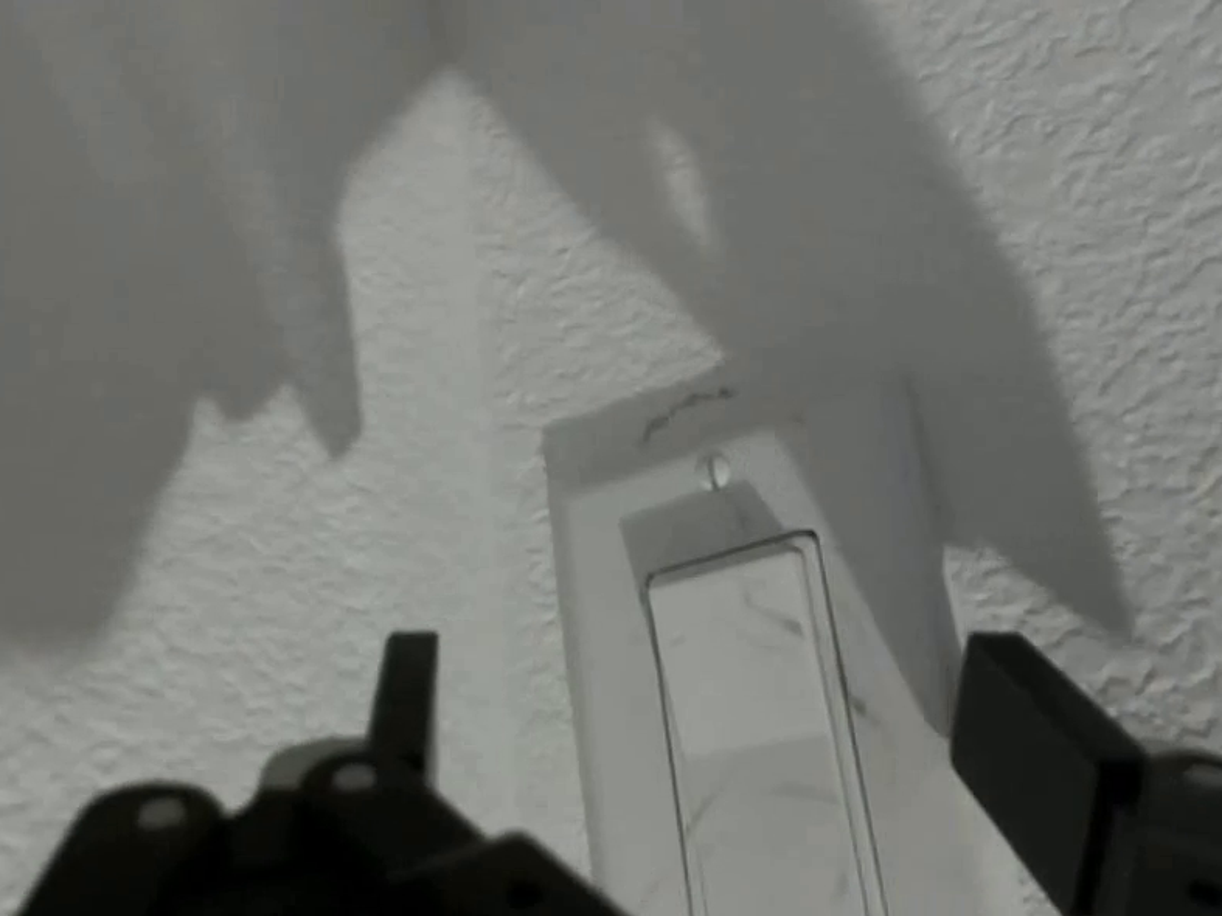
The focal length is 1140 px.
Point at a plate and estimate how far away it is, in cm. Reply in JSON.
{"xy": [919, 840], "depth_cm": 17.3}
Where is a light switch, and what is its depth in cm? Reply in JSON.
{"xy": [764, 730], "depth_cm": 19.0}
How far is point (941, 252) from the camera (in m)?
0.189
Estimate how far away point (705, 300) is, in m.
0.218
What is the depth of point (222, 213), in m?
0.205
